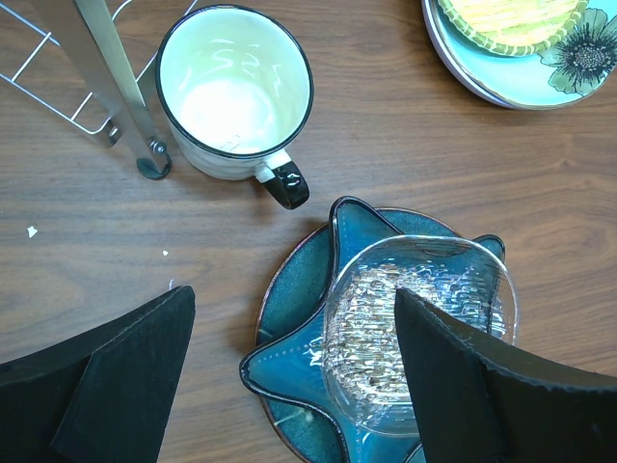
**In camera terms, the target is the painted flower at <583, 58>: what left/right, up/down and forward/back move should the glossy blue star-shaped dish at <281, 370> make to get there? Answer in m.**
Right 0.277 m, then up 0.257 m, then forward 0.107 m

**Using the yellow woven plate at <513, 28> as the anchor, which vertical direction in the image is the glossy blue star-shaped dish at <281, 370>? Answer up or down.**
Down

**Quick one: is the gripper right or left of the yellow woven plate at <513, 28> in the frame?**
Left

